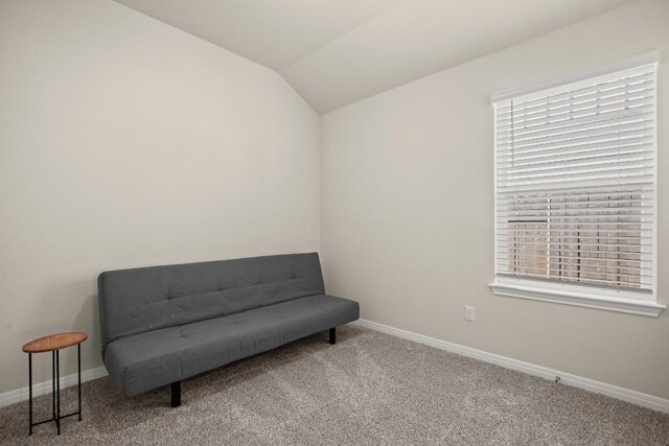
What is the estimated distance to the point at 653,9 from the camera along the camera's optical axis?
1.92m

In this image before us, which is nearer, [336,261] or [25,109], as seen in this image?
[25,109]

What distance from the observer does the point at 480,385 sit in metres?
2.23

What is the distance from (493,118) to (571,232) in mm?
998

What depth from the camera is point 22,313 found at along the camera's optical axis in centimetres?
209

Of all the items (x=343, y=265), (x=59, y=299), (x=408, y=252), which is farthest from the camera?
(x=343, y=265)

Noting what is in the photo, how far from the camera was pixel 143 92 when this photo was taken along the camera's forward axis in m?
2.57

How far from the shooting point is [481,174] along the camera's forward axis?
263 centimetres

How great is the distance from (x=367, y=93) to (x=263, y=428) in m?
2.99

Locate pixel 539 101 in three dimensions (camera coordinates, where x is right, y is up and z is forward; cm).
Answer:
(148, 87, 238)

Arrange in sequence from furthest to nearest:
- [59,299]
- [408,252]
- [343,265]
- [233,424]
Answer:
1. [343,265]
2. [408,252]
3. [59,299]
4. [233,424]

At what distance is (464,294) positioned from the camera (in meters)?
2.76

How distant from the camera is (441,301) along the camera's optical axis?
291 centimetres

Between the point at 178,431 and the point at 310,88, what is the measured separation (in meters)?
3.16

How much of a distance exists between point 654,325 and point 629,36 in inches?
68.1

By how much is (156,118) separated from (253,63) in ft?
3.78

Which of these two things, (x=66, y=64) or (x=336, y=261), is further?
(x=336, y=261)

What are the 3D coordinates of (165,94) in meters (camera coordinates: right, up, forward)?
(-1.37, 1.04, 2.69)

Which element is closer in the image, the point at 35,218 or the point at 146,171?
the point at 35,218

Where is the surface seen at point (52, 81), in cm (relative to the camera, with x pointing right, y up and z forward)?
(-186, 93, 219)

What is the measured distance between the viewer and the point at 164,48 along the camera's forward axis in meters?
2.68

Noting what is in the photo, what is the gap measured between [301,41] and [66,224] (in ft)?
7.56

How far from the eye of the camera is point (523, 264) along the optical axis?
2.48m
